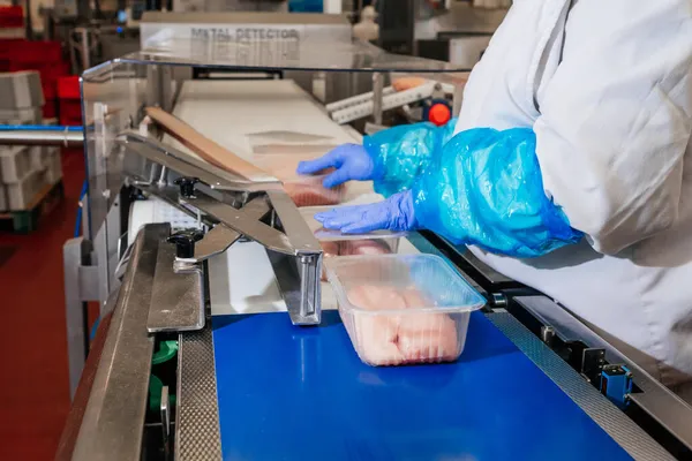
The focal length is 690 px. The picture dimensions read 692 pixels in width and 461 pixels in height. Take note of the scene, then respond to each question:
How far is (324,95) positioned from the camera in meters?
3.06

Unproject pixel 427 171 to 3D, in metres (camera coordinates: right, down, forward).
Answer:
(0.13, -0.10, 1.13)

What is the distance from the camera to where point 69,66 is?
26.9 ft

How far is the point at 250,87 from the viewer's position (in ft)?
10.6

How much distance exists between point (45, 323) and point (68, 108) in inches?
137

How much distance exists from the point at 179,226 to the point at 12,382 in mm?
1757

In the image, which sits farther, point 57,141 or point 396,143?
point 57,141

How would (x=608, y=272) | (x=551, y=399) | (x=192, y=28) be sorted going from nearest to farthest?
(x=551, y=399) → (x=608, y=272) → (x=192, y=28)

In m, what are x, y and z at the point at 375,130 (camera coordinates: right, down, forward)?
(0.10, -0.34, 2.39)

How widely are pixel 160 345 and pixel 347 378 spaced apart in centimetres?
25

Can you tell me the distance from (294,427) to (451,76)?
4.15 feet

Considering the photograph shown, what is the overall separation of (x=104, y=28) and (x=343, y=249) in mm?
7438

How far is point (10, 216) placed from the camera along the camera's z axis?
4293 millimetres

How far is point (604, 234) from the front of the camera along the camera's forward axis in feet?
3.02

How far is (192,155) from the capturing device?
1655 mm

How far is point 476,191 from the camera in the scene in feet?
3.23

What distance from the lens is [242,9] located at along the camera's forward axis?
3650 millimetres

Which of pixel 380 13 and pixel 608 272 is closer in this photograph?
pixel 608 272

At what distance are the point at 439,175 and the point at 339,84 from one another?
6.37ft

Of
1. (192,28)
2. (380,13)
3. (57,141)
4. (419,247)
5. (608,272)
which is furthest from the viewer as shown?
(380,13)

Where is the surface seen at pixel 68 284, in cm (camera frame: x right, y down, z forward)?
(-65, 13, 162)

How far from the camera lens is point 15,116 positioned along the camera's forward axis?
4.26 meters

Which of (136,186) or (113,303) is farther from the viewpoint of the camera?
(136,186)
